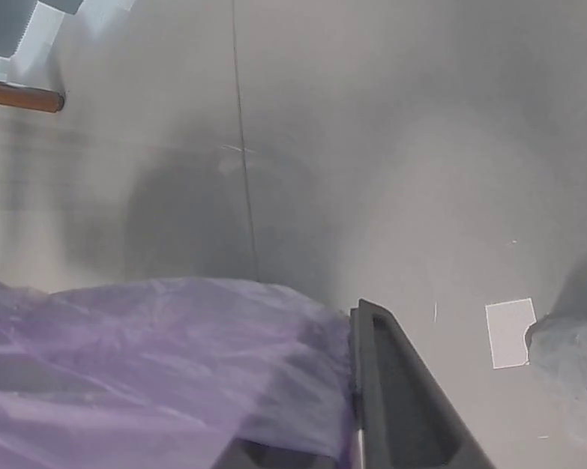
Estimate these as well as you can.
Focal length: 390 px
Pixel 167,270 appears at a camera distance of 15 in.
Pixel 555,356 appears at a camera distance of 8 in.
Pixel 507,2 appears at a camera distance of 9 in.
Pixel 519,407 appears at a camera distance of 10 in.
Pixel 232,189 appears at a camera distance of 14 in.
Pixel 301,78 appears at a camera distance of 12 in.
